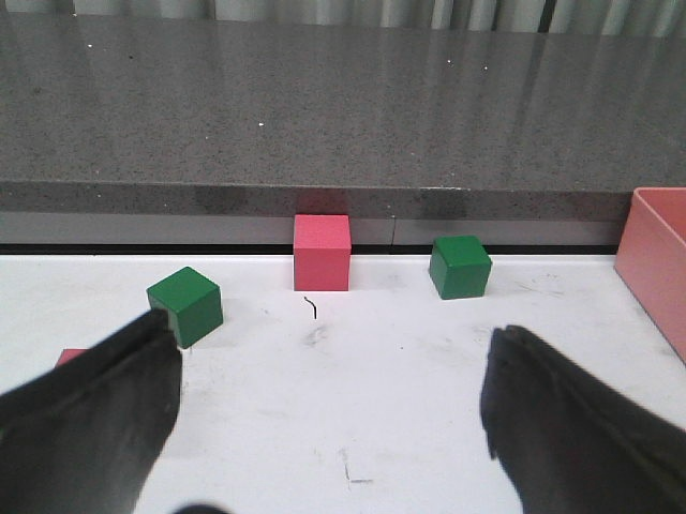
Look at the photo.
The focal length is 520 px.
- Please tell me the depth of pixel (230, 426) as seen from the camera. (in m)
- ~0.439 m
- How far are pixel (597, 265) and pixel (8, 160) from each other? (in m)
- ~0.686 m
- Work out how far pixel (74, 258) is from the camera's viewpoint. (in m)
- ~0.604 m
